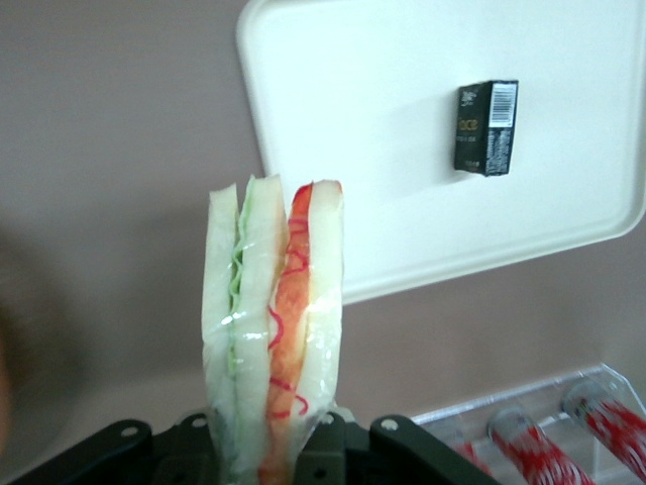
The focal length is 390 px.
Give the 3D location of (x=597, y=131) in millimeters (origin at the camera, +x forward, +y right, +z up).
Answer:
(388, 271, 116)

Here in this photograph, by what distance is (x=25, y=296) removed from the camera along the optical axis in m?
0.33

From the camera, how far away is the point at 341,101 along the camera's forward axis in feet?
1.10

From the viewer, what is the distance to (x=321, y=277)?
0.12 metres

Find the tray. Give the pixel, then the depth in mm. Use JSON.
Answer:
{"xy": [404, 120], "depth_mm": 350}

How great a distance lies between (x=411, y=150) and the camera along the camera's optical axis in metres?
0.36

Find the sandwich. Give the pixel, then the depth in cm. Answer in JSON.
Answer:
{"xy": [274, 324], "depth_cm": 11.3}

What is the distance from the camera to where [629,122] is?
392 millimetres

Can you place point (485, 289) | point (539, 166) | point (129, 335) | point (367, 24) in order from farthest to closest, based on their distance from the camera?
point (485, 289), point (539, 166), point (129, 335), point (367, 24)

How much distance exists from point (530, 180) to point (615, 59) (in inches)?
5.26

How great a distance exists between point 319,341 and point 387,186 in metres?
0.27

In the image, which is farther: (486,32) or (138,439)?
(486,32)

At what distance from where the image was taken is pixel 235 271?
121mm

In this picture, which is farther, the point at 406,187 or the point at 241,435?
the point at 406,187

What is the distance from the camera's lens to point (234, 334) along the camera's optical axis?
0.11 m

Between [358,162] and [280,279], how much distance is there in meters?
0.25

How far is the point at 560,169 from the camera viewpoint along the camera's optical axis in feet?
1.29

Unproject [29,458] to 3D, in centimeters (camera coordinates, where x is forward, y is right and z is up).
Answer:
(37.3, -28.2, -20.0)

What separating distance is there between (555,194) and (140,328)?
0.43 m
